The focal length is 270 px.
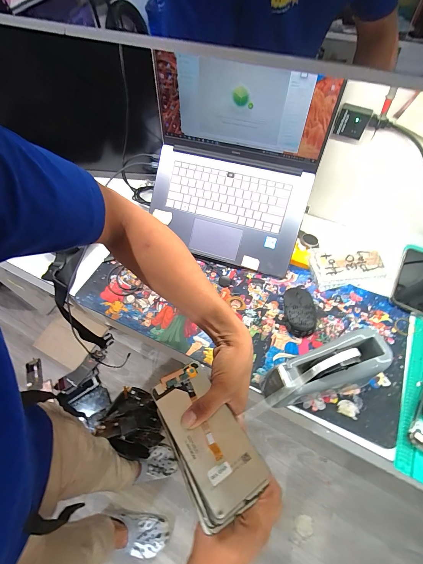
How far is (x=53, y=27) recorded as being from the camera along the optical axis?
1.070ft

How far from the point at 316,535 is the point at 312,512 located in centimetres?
6.4

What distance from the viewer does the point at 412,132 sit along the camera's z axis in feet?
1.58

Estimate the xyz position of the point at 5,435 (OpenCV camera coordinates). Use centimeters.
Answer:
(-19.0, 14.1, 25.3)

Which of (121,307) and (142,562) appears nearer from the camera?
(121,307)

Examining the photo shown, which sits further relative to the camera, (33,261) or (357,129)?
(33,261)

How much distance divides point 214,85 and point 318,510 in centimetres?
135.6

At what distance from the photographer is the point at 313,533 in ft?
3.20

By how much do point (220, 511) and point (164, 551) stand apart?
976mm

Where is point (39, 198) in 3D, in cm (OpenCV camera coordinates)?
(-15.3, -7.5, 24.4)

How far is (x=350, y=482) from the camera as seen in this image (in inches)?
40.96

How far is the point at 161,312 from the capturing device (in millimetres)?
589

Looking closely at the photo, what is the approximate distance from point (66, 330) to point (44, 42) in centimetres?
112.9

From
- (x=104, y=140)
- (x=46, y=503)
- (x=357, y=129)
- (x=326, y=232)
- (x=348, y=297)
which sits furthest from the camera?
(x=104, y=140)

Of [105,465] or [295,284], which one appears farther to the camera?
[105,465]

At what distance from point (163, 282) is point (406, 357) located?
1.620 ft

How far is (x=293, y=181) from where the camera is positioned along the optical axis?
1.912 feet

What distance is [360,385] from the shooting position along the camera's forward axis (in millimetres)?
501

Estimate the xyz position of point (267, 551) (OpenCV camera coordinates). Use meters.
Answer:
(0.195, 0.938, 0.955)

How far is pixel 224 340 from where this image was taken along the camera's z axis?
0.38 m

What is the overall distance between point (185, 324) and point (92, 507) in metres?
0.94

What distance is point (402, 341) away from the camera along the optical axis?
547 millimetres

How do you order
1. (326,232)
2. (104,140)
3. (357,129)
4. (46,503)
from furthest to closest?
1. (104,140)
2. (326,232)
3. (357,129)
4. (46,503)
